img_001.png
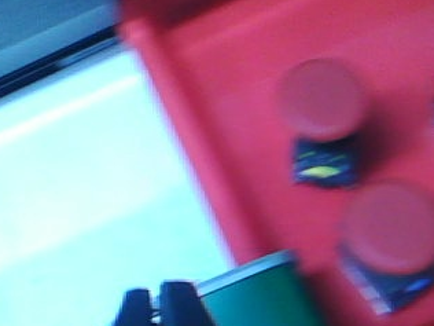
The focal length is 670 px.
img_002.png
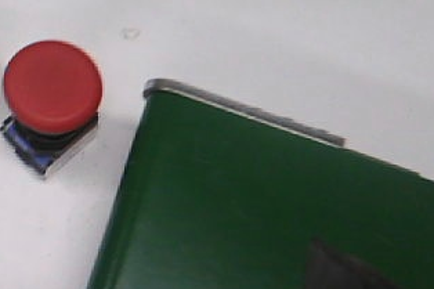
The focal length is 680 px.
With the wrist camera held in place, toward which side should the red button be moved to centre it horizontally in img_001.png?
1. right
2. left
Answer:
2. left
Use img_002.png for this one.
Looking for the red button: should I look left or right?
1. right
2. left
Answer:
2. left
